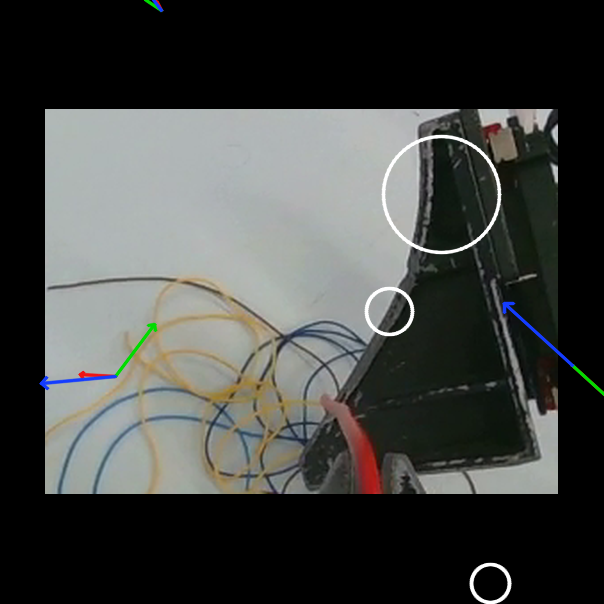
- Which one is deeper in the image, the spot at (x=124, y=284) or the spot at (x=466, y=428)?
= spot at (x=124, y=284)
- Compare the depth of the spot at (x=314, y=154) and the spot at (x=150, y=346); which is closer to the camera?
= spot at (x=150, y=346)
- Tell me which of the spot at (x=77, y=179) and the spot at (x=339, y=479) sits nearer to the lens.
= spot at (x=339, y=479)
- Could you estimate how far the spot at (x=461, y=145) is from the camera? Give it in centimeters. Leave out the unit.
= 19.4
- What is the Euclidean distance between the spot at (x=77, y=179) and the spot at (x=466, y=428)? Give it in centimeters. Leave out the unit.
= 44.9
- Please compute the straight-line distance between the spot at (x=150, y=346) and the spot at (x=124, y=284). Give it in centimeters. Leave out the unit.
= 5.6
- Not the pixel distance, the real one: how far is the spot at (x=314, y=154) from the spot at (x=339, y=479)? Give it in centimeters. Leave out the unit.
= 50.7
